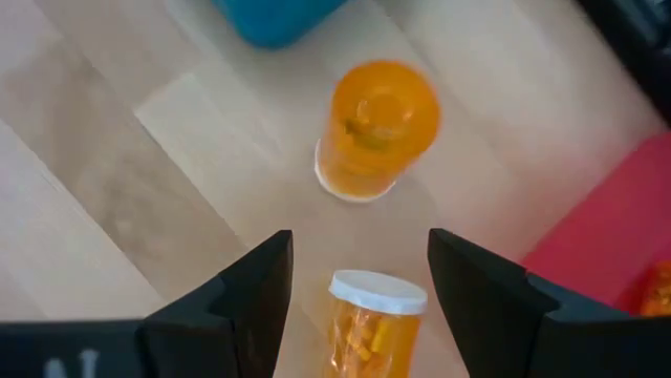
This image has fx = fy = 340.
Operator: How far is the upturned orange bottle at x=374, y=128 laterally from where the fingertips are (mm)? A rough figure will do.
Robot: right: 3
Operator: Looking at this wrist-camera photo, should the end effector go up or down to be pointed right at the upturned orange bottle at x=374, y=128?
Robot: up
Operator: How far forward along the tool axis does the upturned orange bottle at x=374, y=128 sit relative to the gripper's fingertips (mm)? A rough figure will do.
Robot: 22
